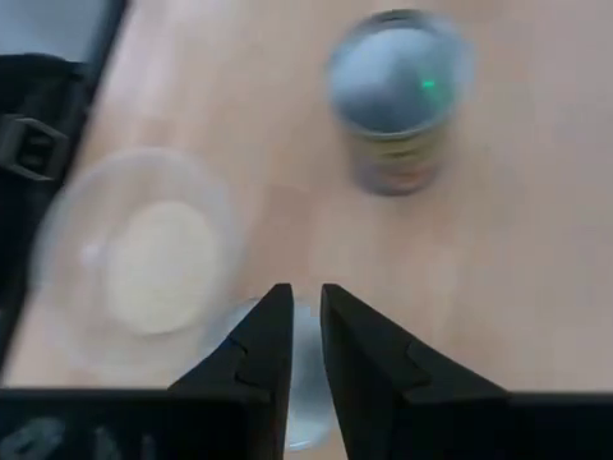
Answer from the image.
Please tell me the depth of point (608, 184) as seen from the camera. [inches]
10.1
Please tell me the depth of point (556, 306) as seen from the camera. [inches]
9.8
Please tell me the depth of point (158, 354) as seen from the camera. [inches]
11.5
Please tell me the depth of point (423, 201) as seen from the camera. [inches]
10.9
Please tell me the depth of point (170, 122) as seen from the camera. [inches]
13.4
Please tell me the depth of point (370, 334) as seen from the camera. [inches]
2.9
